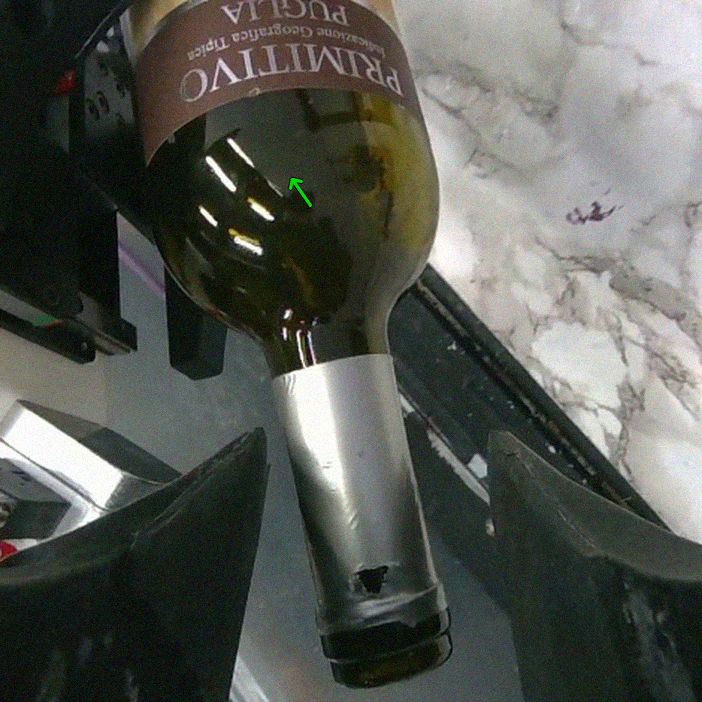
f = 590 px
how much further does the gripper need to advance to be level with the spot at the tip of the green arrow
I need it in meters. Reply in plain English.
In the gripper's forward direction, the gap from the tips to the spot at the tip of the green arrow measures 0.027 m.
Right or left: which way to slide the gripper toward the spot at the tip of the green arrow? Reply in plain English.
Relative to the end effector, the spot at the tip of the green arrow falls on the left.
